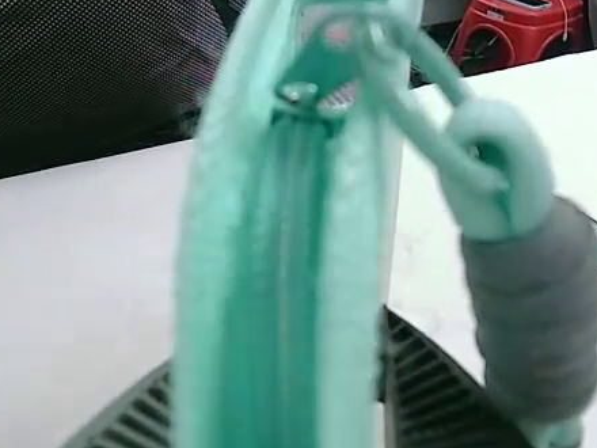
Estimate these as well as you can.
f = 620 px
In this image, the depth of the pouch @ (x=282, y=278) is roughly 3.2 inches.
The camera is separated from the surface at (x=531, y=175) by 3.2 inches.
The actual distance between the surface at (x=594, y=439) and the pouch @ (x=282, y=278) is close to 10.7 inches.
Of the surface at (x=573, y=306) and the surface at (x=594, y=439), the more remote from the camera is the surface at (x=594, y=439).
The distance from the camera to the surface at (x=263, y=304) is 3.2 inches.
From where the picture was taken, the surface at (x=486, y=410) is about 3.9 inches away.
